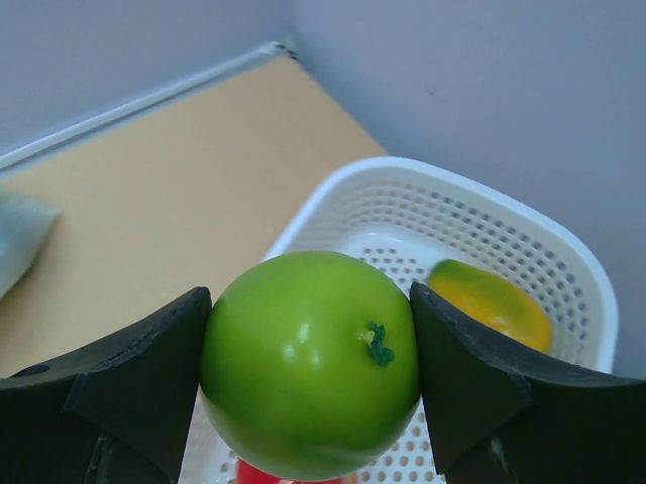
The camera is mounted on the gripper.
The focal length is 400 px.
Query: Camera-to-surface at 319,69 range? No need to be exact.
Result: 21 in
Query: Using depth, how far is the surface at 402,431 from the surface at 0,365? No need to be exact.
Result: 14 in
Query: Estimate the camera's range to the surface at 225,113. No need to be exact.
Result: 19 in
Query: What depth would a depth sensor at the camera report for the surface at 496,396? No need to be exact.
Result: 3 in
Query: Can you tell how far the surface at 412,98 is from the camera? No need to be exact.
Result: 16 in
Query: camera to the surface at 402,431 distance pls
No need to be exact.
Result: 5 in
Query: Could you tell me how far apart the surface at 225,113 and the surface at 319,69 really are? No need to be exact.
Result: 6 in
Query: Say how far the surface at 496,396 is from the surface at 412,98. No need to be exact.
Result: 15 in
